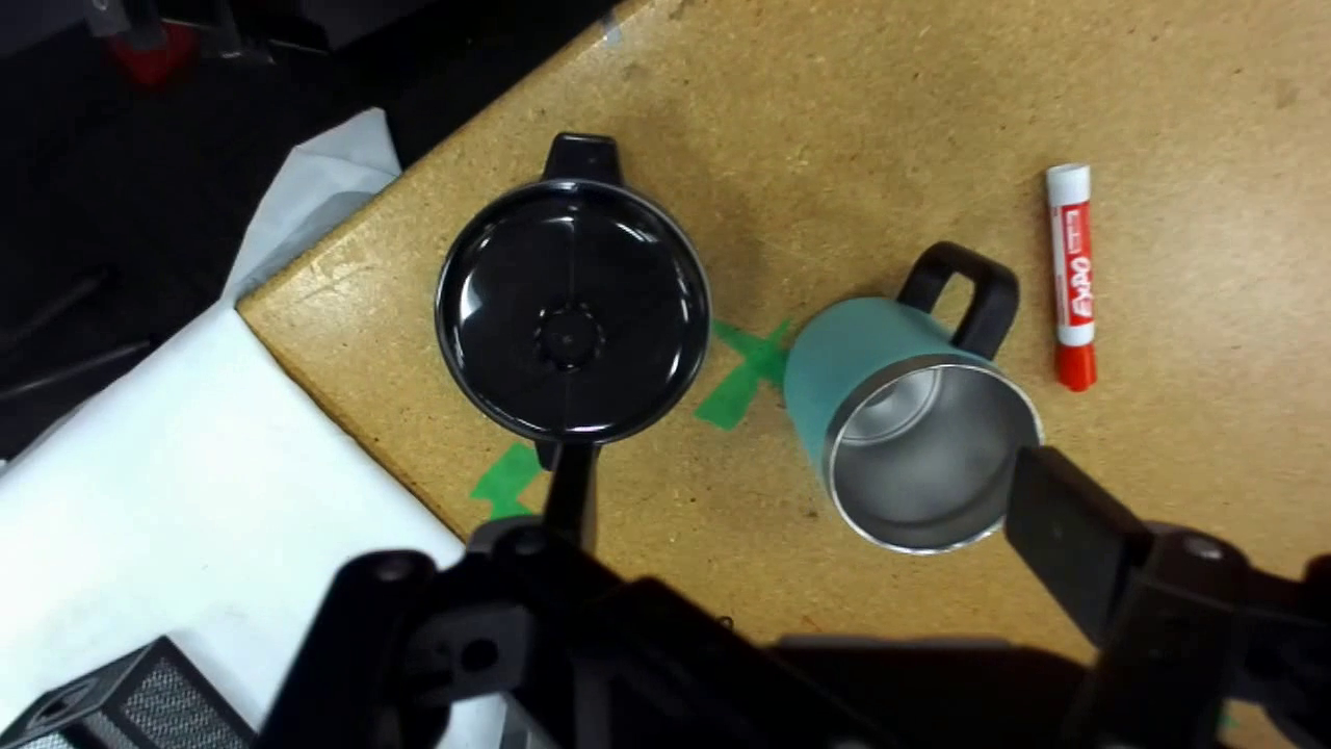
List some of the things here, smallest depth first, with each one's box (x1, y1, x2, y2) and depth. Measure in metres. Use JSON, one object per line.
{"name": "black pot with lid", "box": [435, 133, 711, 546], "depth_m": 0.323}
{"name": "red dry-erase marker", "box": [1046, 163, 1096, 391], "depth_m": 0.376}
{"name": "teal metal mug", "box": [784, 242, 1042, 553], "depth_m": 0.402}
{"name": "green tape", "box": [695, 320, 790, 431], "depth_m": 0.433}
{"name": "white cloth", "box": [0, 110, 463, 727], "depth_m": 0.444}
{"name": "green tape", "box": [470, 443, 542, 520], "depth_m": 0.447}

